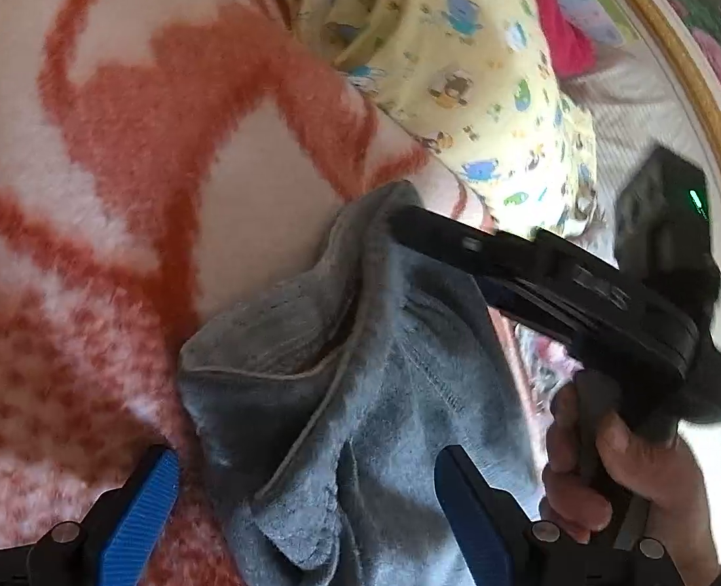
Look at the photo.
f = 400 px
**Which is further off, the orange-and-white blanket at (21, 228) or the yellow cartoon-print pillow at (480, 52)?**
the yellow cartoon-print pillow

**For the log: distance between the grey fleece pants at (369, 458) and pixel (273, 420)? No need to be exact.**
44 millimetres

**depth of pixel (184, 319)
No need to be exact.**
116 millimetres

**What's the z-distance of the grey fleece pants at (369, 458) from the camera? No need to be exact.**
140 millimetres

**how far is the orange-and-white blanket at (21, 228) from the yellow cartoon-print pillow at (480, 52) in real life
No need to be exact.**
260 millimetres

